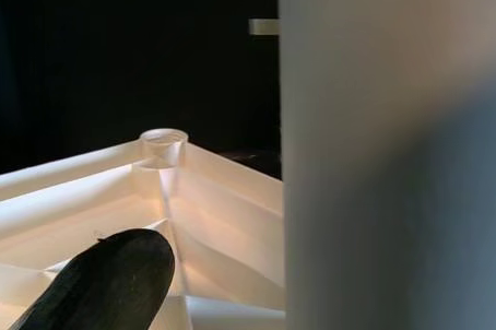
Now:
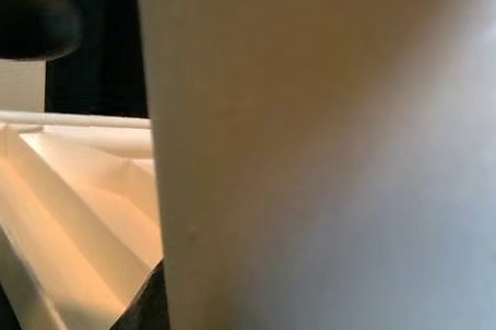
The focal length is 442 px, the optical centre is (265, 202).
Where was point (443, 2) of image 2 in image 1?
out of view
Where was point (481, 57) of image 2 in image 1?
out of view
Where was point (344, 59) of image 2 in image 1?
out of view
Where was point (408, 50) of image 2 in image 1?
out of view
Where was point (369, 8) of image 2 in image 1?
out of view
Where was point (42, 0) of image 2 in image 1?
out of view
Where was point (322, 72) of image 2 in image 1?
out of view
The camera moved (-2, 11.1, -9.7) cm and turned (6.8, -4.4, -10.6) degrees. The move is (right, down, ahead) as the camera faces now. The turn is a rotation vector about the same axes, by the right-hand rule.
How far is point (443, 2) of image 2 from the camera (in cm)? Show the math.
In image 1: out of view, so can't triangulate
Depth by eye ≈ 4.5 cm
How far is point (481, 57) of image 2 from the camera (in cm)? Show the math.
In image 1: out of view, so can't triangulate
Depth by eye ≈ 4.6 cm
